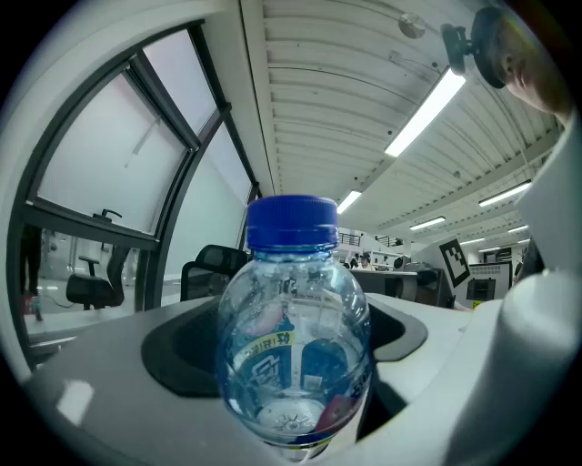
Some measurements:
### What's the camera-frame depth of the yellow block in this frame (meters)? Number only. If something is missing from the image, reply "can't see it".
can't see it

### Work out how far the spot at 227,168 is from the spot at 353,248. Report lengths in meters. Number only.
3.78

